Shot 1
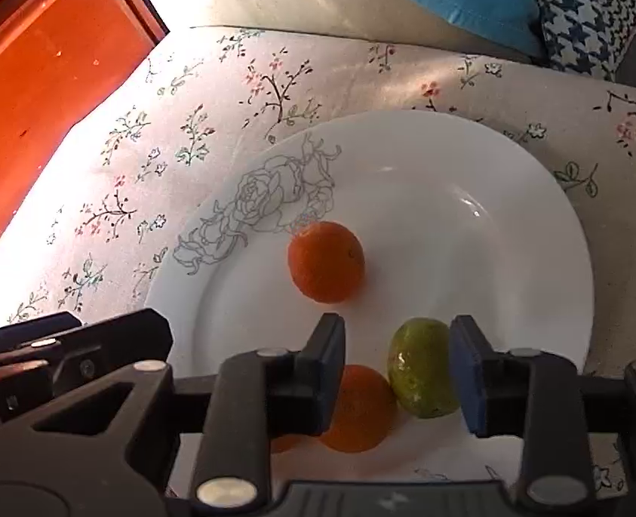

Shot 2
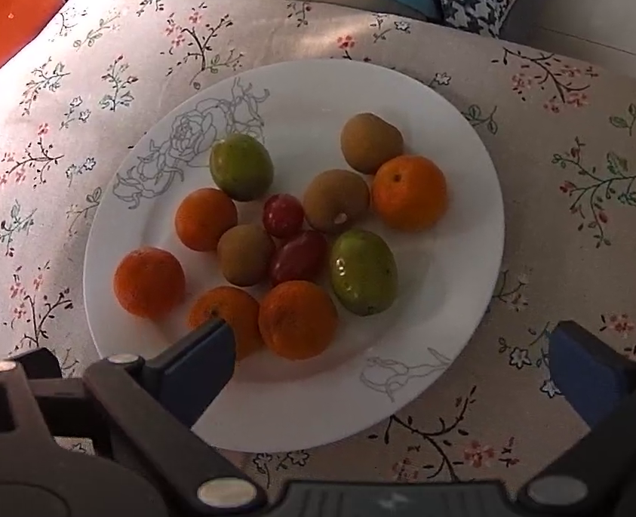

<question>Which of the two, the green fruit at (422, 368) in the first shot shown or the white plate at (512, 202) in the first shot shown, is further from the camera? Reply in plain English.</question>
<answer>Between the green fruit at (422, 368) in the first shot shown and the white plate at (512, 202) in the first shot shown, the greater distance from the camera belongs to the white plate.</answer>
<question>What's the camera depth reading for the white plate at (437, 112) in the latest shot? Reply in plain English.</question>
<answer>The white plate at (437, 112) in the latest shot lies at roughly 26.0 cm from the camera.</answer>
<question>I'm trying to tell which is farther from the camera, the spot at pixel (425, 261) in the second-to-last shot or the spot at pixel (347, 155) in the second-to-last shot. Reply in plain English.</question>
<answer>Seen from the camera, of the spot at pixel (425, 261) in the second-to-last shot and the spot at pixel (347, 155) in the second-to-last shot the further one is the spot at pixel (347, 155) in the second-to-last shot.</answer>
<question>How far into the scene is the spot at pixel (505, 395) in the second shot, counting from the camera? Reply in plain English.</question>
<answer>From where the picture was taken, the spot at pixel (505, 395) in the second shot is about 21.2 cm away.</answer>
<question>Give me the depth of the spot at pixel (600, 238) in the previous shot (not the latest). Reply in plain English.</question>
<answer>From where the picture was taken, the spot at pixel (600, 238) in the previous shot (not the latest) is about 20.1 cm away.</answer>
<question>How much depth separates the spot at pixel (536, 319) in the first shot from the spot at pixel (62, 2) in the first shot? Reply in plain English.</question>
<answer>The front-to-back separation from the spot at pixel (536, 319) in the first shot back to the spot at pixel (62, 2) in the first shot is 19.9 cm.</answer>
